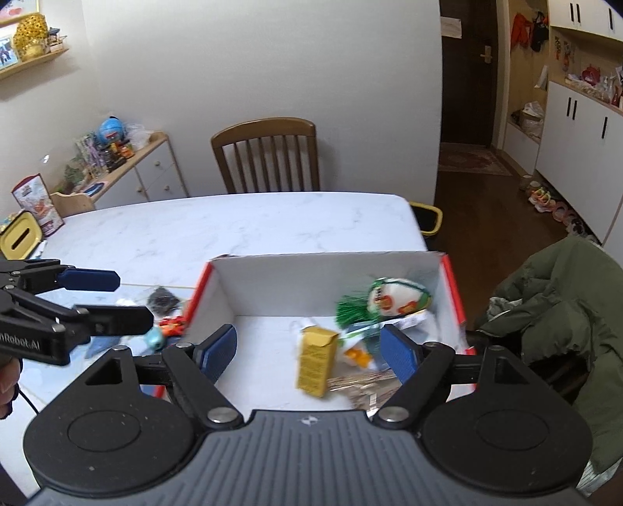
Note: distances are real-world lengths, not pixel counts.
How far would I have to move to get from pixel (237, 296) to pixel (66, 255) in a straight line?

26.4 inches

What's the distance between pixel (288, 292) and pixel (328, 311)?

2.3 inches

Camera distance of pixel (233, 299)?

14.3 inches

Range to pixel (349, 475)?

1.6 inches

